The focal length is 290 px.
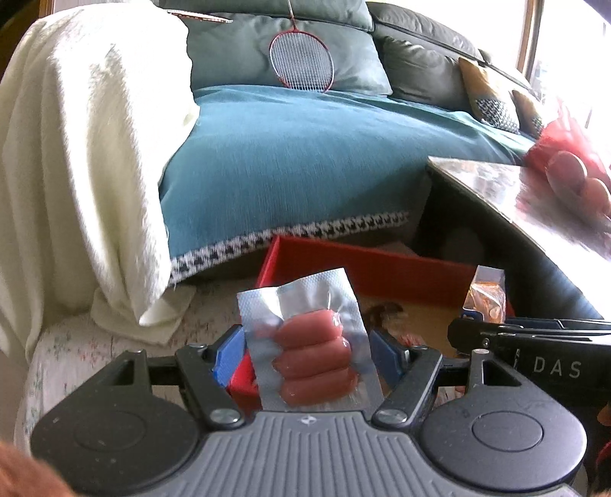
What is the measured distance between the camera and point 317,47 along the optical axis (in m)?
0.641

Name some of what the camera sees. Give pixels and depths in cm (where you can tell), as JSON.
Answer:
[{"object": "red box", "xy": [366, 267], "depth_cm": 30.9}, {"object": "red fruit", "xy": [565, 168]}]

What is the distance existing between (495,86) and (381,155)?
1.119 m

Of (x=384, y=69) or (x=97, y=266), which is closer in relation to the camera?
(x=97, y=266)

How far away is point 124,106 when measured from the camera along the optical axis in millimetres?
162

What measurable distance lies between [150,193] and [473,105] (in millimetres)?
1274

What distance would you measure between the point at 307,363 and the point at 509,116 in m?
1.377

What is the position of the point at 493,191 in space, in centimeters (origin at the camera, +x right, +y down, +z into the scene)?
(24.3, -9.8, 30.6)

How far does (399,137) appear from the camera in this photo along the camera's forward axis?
36.3cm

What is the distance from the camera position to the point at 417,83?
2.872 ft

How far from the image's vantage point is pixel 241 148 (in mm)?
279

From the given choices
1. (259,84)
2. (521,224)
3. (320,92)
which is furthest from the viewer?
(320,92)

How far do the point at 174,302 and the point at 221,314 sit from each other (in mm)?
54

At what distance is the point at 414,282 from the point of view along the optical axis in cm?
31.3

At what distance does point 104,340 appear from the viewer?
0.245 m

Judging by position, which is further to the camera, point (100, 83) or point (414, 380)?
point (100, 83)

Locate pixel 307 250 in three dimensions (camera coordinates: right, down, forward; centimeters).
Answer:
(0.1, -1.8, 30.6)

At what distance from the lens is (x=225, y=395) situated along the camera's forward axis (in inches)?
2.74
